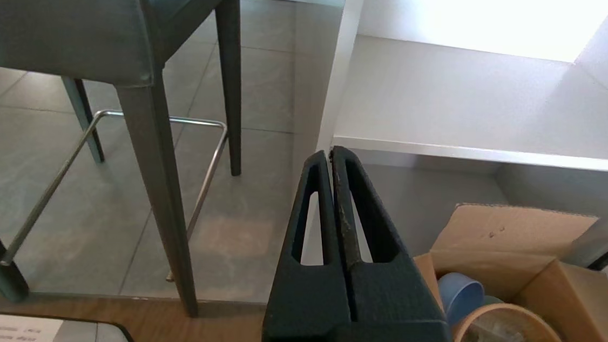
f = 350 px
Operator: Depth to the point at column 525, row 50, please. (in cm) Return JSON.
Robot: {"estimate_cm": 68.4}
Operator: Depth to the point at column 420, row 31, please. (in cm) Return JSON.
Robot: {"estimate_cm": 66.2}
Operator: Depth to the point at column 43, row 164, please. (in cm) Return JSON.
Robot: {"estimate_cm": 93.3}
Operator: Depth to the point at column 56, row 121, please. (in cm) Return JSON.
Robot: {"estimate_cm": 105.8}
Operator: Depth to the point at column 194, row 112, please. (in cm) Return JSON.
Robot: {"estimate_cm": 117.7}
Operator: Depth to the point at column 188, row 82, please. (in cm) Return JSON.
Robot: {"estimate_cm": 131.0}
